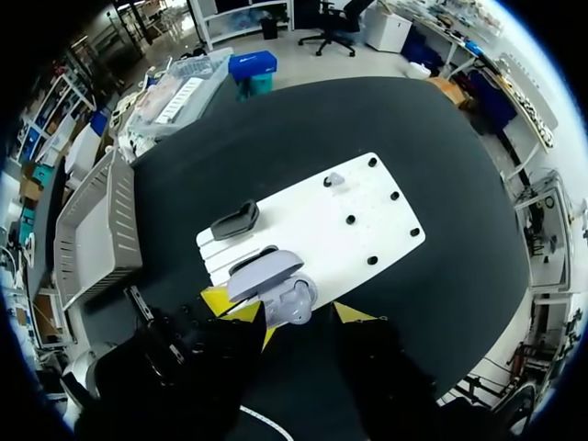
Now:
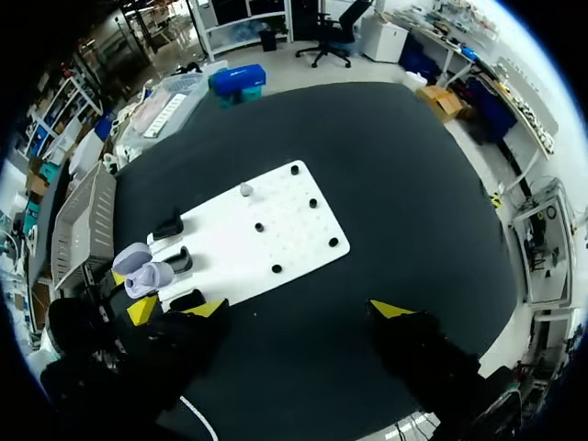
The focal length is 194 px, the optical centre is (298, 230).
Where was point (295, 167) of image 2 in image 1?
[373, 159]
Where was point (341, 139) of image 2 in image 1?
[400, 134]
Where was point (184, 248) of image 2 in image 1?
[272, 247]
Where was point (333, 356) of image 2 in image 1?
[413, 337]
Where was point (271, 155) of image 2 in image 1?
[341, 144]
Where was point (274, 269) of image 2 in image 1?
[370, 261]
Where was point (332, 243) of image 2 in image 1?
[413, 233]
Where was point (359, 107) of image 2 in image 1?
[406, 103]
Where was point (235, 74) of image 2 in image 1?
[245, 61]
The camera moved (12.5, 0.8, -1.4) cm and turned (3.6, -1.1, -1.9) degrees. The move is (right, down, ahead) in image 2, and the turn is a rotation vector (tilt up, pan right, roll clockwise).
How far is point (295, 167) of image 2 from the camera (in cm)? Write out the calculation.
Same point in image 1: (373, 159)
Lens distortion: too large to triangulate
Depth: about 27.7 cm
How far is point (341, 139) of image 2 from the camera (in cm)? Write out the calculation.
Same point in image 1: (400, 134)
Lens distortion: too large to triangulate
Depth: about 31.2 cm
